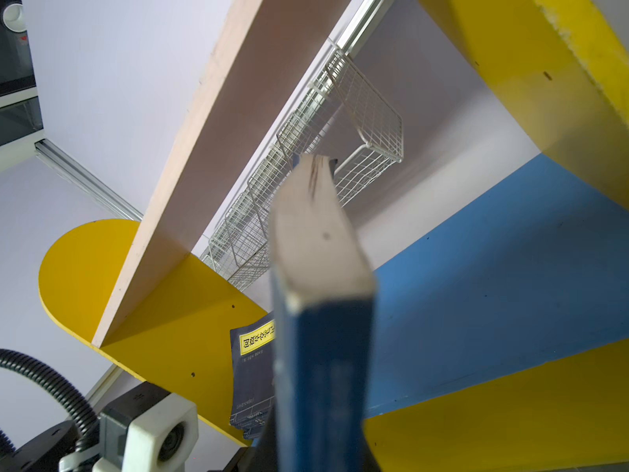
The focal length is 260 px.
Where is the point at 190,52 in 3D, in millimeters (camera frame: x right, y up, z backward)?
(-223, 310, -462)

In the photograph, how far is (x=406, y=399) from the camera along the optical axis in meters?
0.246

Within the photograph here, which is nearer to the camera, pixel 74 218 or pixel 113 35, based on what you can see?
pixel 113 35

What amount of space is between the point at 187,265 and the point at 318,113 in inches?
13.55

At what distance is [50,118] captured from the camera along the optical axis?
69.4 centimetres

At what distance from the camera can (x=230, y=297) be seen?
20.07 inches

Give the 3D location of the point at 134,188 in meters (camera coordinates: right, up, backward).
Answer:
(-0.528, 0.129, -0.757)

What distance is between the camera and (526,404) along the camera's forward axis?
0.284 m

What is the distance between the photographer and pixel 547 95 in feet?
0.522

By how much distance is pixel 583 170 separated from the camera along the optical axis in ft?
0.690

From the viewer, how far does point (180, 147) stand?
0.164m

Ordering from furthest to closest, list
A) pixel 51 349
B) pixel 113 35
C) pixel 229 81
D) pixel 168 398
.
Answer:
1. pixel 51 349
2. pixel 113 35
3. pixel 168 398
4. pixel 229 81

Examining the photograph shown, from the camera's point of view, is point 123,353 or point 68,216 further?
point 68,216

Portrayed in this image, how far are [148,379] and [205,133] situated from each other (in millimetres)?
349

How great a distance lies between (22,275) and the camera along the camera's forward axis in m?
0.631

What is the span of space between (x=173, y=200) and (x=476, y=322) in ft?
0.882

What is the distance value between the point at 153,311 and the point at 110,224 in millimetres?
158
